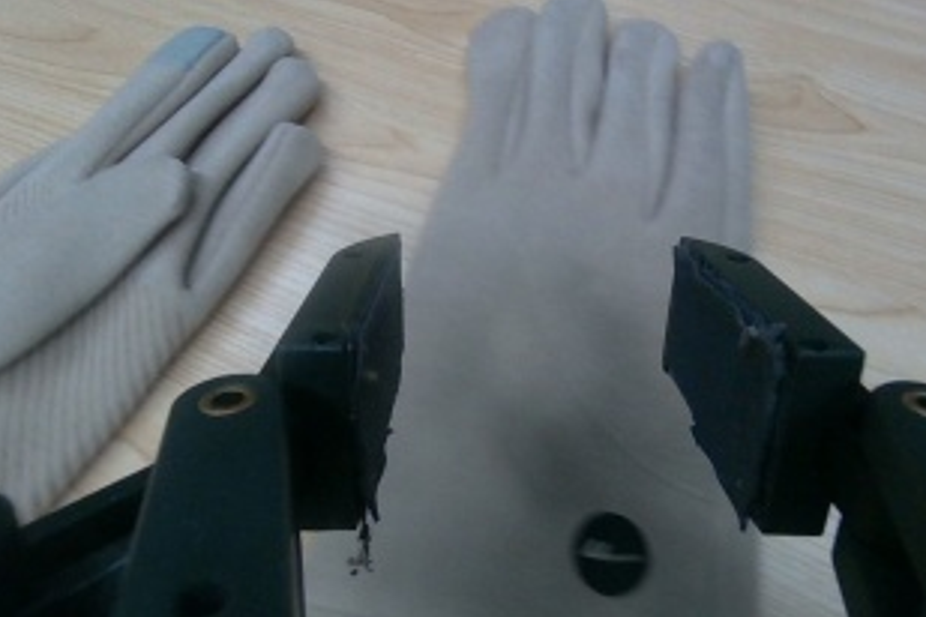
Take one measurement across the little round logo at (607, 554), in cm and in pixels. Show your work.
Actual span ≈ 1.5 cm
Edges: (573, 554), (648, 554)
Span in pixels = 648 - 573 = 75 px
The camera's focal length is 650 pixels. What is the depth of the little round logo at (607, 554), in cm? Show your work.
Distance = focal length · actual span / span in pixels = 650 · 1.5 / 75 = 13.0 cm
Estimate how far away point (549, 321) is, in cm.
14.9
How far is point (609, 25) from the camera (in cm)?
23.1
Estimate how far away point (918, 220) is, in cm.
18.2
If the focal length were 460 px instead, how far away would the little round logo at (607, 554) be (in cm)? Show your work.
Distance = focal length · actual span / span in pixels = 460 · 1.5 / 75 = 9.2 cm
